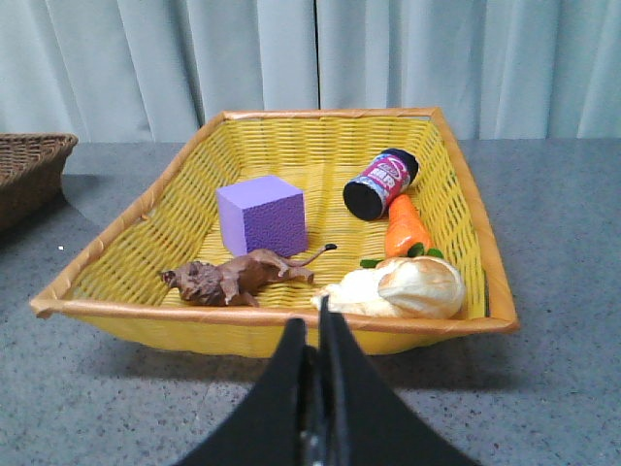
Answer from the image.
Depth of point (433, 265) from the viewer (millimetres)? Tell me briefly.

From the viewpoint of this photo, point (433, 265) is 276 millimetres away.

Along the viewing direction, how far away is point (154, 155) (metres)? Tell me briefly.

The distance from the camera to point (154, 155) is 0.732 metres.

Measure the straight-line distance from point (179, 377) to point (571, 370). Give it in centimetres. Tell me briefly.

In the real scene, point (179, 377) and point (571, 370) are separated by 25.8 centimetres, point to point.

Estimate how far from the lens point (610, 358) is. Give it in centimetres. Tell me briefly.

Point (610, 358) is at a depth of 31.9 centimetres.

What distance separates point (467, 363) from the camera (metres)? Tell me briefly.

Seen from the camera, point (467, 363) lies at a depth of 0.322 metres.

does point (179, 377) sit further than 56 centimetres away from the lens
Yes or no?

No.

